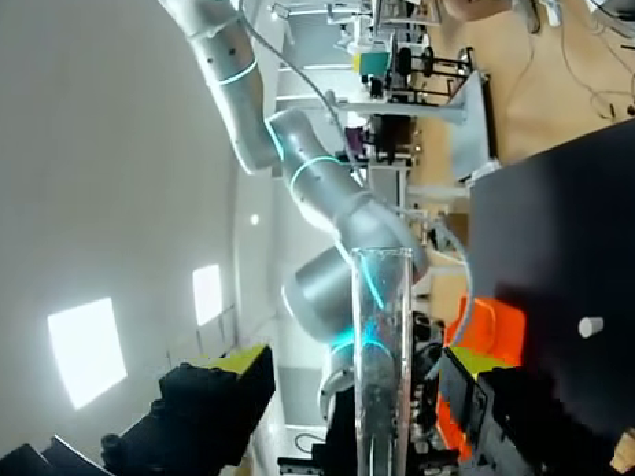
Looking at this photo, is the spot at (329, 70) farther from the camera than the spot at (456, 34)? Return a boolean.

True

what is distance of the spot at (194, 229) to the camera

2.86 meters

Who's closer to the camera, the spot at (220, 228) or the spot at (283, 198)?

The spot at (220, 228)

